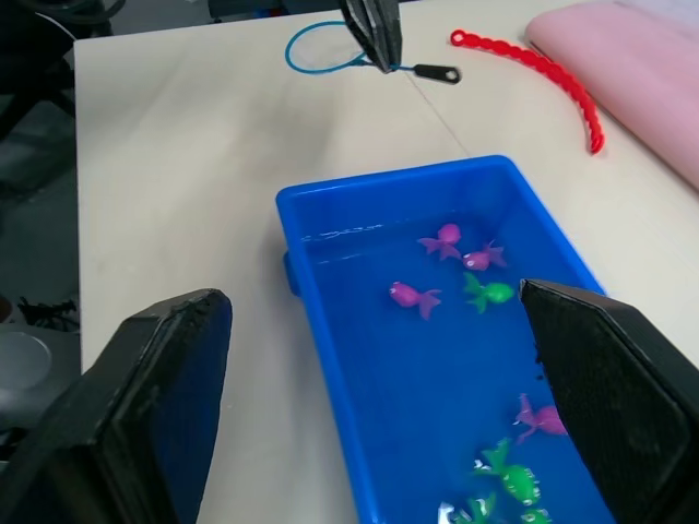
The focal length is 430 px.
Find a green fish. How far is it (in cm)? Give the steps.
Pixel: (496, 294)
Opposite edges: (480, 313), (489, 284)
Apparent size = √((489 - 480)² + (313 - 284)²) = 30 px
Real size ≈ 2.5 cm
Distance = focal length × real size / apparent size = 430 × 2.5 / 30 = 35.8 cm
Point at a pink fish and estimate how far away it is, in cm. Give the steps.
Pixel: (404, 294)
Opposite edges: (393, 282), (434, 306)
Apparent size = √((434 - 393)² + (306 - 282)²) = 48 px
Real size ≈ 3.6 cm
Distance = focal length × real size / apparent size = 430 × 3.6 / 48 = 32.2 cm
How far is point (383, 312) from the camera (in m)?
0.326
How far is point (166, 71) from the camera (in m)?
0.514
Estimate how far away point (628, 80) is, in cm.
49.8
